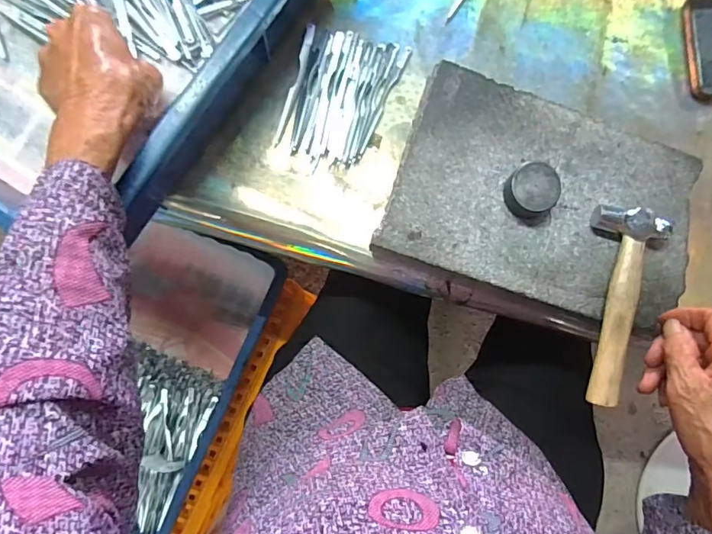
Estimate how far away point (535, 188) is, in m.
0.338
